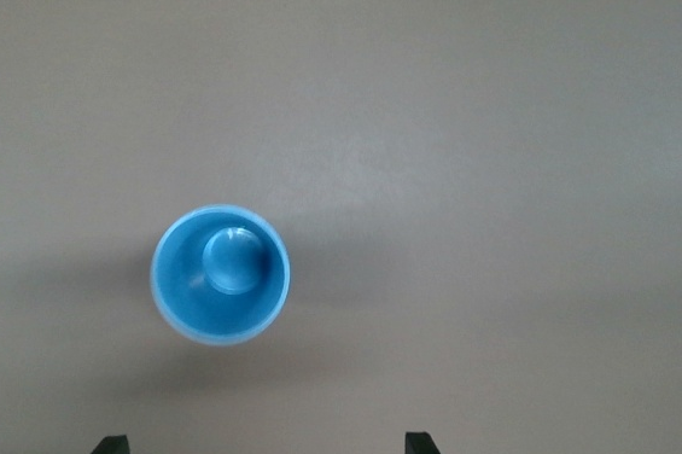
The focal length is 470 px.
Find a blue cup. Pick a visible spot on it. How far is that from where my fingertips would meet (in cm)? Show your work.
Where the fingertips would meet: pixel (268, 442), depth ≈ 16.4 cm
Blue cup: pixel (221, 265), depth ≈ 38.3 cm
Forward = object depth - fingertip depth = 38.3 - 16.4 = 21.9 cm
Right of the fingertips ≈ -5.2 cm
Down from the fingertips ≈ -6.6 cm
Distance = √(forward² + right² + down²) = √(21.9² + (-5.2)² + (-6.6)²) = 23.5 cm
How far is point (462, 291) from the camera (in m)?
0.394
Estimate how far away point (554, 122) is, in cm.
38.1
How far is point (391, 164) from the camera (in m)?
0.379
